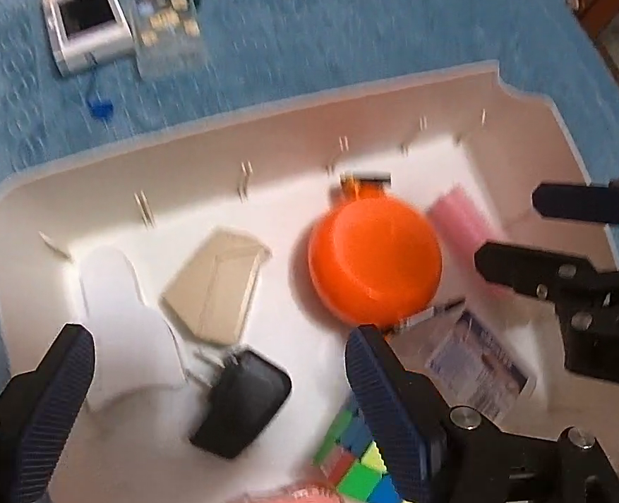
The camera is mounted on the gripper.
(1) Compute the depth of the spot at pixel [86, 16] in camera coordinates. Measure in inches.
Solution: 9.4
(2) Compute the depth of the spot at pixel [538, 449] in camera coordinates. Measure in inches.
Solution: 3.0
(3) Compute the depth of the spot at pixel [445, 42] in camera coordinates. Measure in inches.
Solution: 13.1
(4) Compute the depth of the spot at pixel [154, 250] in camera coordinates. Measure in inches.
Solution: 9.3
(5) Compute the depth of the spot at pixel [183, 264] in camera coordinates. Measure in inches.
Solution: 9.4
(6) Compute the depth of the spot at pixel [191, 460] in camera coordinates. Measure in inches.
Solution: 8.5
